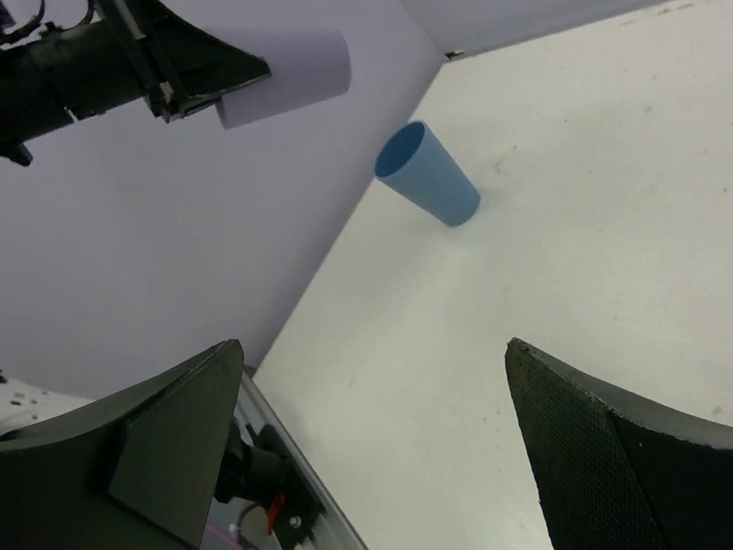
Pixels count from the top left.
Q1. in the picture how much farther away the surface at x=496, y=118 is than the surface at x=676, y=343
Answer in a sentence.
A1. The surface at x=496, y=118 sits 309 mm further back.

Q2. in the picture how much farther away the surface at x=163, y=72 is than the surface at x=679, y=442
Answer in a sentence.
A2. The surface at x=163, y=72 sits 255 mm further back.

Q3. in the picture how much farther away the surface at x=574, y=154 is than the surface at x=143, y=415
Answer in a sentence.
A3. The surface at x=574, y=154 sits 418 mm further back.

